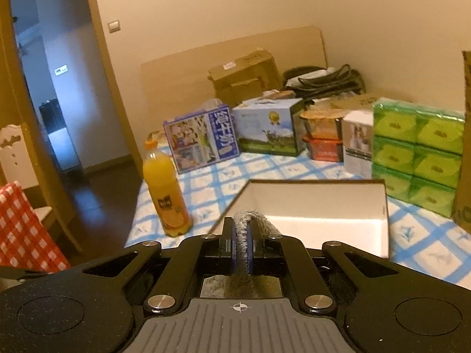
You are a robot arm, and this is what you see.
Which direction on screen, down or up, brings the orange juice bottle located at (159, 171) to the cloth located at (426, 241)? Answer: down
which direction does the orange juice bottle located at (159, 171) need to be dragged to reach the cloth located at (426, 241), right or left? Answer: right
Does the orange juice bottle located at (159, 171) have a width above 17 cm? Answer yes or no. Answer: no
